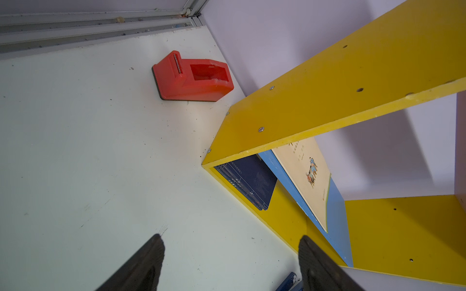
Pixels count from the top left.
Operator: If this photo were mirrored horizontally, on which side of the red tape dispenser at (x=188, y=80) would the gripper appear, right or left?
Robot: left
Operator: From the camera's view, to sweep the book at (x=248, y=174) away from the gripper, do you sweep to the left?
Robot: no
